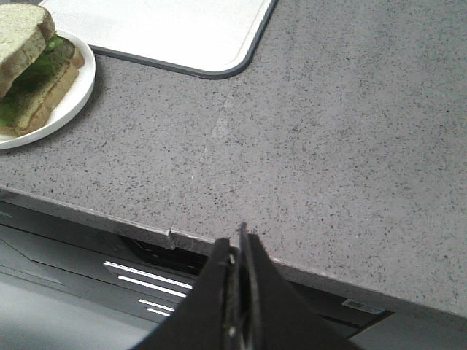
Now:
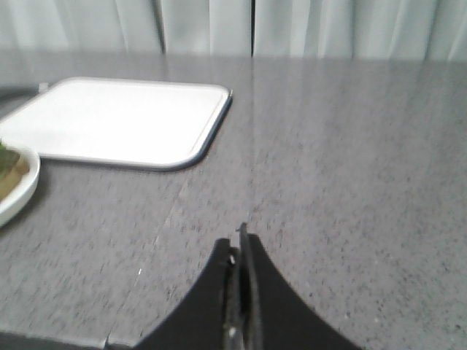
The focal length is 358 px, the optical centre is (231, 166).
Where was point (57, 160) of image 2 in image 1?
[108, 54]
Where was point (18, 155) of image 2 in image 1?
[74, 47]
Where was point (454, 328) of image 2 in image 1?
[443, 255]
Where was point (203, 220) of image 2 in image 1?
[246, 135]
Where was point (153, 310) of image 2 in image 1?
[204, 211]
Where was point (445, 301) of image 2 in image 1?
[442, 232]
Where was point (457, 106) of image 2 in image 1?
out of view
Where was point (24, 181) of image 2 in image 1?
[83, 77]
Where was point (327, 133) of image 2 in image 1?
[376, 45]
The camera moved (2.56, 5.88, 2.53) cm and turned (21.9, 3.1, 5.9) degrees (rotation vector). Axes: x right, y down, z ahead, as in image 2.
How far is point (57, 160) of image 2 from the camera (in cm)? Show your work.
Match in image 1: (108, 54)
Lens distortion: small
With the camera's turn undone = (108, 54) rotated by (-21.9, -3.1, -5.9) degrees = (87, 207)
Parallax in y = 207 - 160 = 47 px
Pixels from centre = 207 - 166 = 41 px
Depth = (focal length · move down - pixels from centre · move ahead) / parallax = (358 · 5.88 - 41 · 2.53) / 47 = (2105.04 - 103.73) / 47 = 2001.31 / 47 = 42.6 cm
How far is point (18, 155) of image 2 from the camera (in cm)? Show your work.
Match in image 1: (74, 47)
Lens distortion: small
With the camera's turn undone = (74, 47) rotated by (-21.9, -3.1, -5.9) degrees = (53, 204)
Parallax in y = 204 - 155 = 49 px
Pixels from centre = 204 - 166 = 38 px
Depth = (focal length · move down - pixels from centre · move ahead) / parallax = (358 · 5.88 - 38 · 2.53) / 49 = (2105.04 - 96.14) / 49 = 2008.9 / 49 = 41.0 cm
